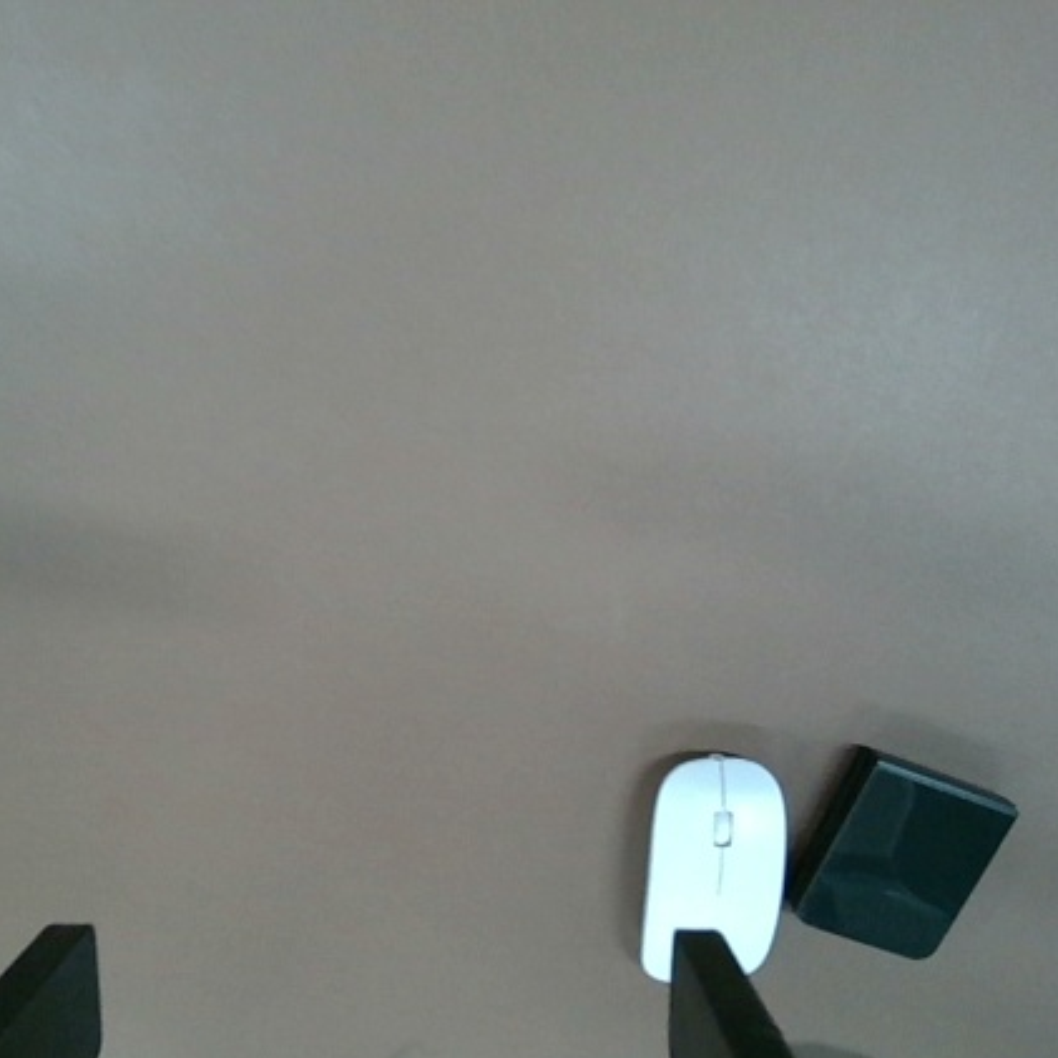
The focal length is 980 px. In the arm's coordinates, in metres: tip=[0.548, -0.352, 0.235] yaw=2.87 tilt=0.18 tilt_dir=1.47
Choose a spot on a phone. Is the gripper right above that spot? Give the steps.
Phone: pixel (903, 853)
Going straight down, the gripper lands at: (400, 610)
Gap right in the picture ≈ 0.216 m
Gap up in the picture ≈ -0.112 m
Picture right, in the arm's axes = (cos(yaw), sin(yaw)) = (cos(2.87), sin(2.87)) = (-0.963, 0.268)
Picture up, in the arm's axes = (-sin(yaw), cos(yaw)) = (-0.268, -0.963)
Move = gap right × picture right + gap up × picture up = 0.216 × (-0.963, 0.268) + (-0.112) × (-0.268, -0.963) = (-0.178, 0.166) m
Target = tip + move = (0.548, -0.352) + (-0.178, 0.166) = (0.370, -0.186) m
Length of the move = √((-0.178)² + 0.166²) = 0.243 m
Lined up (within 0.02 m)? 0.243 ≥ 0.02, so no
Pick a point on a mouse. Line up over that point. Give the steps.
Mouse: pixel (717, 863)
Going straight down, the gripper lands at: (400, 610)
Gap right in the picture ≈ 0.130 m
Gap up in the picture ≈ -0.107 m
Picture right, in the arm's axes = (cos(yaw), sin(yaw)) = (cos(2.87), sin(2.87)) = (-0.963, 0.268)
Picture up, in the arm's axes = (-sin(yaw), cos(yaw)) = (-0.268, -0.963)
Move = gap right × picture right + gap up × picture up = 0.130 × (-0.963, 0.268) + (-0.107) × (-0.268, -0.963) = (-0.097, 0.138) m
Target = tip + move = (0.548, -0.352) + (-0.097, 0.138) = (0.451, -0.214) m
Length of the move = √((-0.097)² + 0.138²) = 0.169 m
Lined up before the move (within 0.02 m)? 0.169 ≥ 0.02, so no
